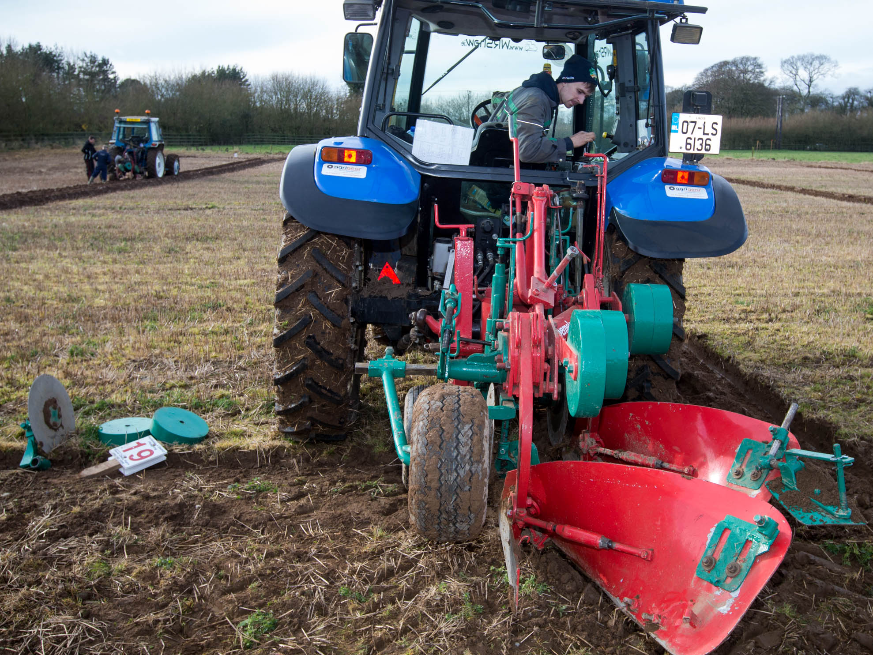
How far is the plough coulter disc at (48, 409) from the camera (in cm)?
349.4
